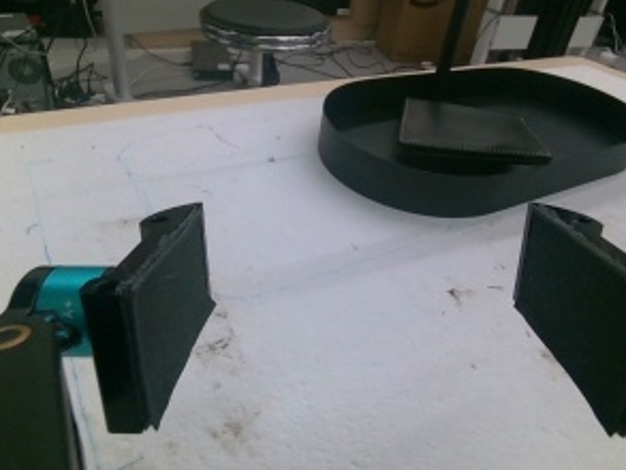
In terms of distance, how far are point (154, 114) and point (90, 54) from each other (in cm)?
190.6

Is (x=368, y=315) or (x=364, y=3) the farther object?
(x=364, y=3)

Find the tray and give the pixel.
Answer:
(372, 174)

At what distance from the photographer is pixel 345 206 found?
28.4 centimetres

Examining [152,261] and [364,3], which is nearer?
[152,261]

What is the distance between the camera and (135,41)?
2.199 metres

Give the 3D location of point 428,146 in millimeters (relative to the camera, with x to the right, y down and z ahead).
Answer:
(74, -57, 296)

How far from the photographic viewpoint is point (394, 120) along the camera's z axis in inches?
15.31

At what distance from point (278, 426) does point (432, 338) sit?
8.0 cm

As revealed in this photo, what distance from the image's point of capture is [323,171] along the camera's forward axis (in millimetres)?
314

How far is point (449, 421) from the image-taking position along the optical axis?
0.577 ft

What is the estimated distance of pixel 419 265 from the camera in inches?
9.72

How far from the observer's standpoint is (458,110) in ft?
1.197

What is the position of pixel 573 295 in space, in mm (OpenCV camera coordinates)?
(49, 12, 86)

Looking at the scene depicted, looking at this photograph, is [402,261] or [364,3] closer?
[402,261]

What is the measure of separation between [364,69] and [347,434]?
2.439 metres

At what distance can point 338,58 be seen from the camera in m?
2.516

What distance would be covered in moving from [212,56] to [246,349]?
7.077 ft
